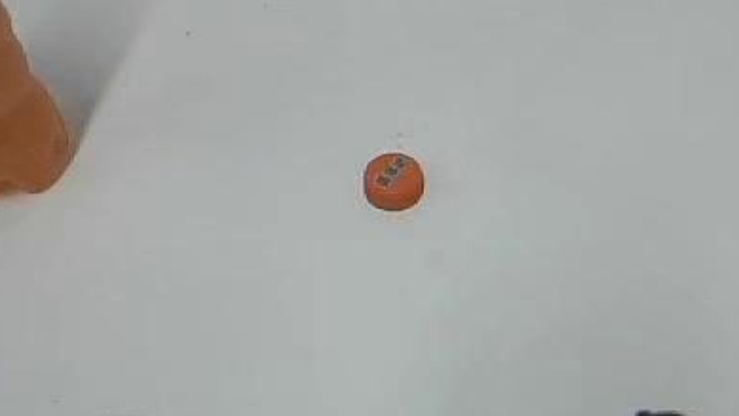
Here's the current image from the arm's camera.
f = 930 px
Question: open gripper how much for the orange cap?
Answer: 2.8 cm

Question: Find the distance between the orange cap and the camera.
Answer: 44.7 cm

